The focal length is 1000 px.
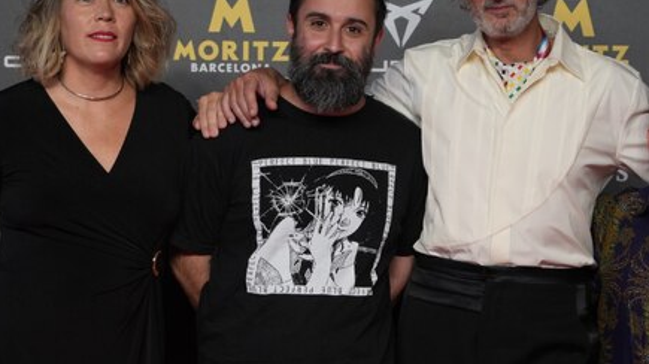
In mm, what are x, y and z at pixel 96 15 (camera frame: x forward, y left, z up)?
(2055, 464, 338)

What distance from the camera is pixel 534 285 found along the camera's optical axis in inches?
78.9

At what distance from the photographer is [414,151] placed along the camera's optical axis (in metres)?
2.14

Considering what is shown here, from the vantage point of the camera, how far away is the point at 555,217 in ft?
6.67

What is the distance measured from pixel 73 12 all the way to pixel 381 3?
635 mm

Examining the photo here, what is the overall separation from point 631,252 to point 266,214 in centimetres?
73

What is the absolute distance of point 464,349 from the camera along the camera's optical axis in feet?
6.54

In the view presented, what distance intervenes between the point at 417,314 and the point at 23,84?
36.8 inches

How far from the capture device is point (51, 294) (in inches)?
75.1

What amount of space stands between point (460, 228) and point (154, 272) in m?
0.64

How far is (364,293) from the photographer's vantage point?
2.00m

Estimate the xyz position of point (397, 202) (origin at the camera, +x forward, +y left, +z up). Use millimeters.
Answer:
(2091, -153, -42)

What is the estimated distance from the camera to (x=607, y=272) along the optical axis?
79.3 inches

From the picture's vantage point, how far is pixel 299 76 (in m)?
2.02

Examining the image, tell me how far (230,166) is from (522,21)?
0.67m

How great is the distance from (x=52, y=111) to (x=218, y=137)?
1.09ft

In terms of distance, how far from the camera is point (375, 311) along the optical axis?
6.64ft

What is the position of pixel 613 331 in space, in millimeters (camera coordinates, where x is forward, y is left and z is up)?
(1966, -574, -297)

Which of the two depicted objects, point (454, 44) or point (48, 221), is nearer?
point (48, 221)
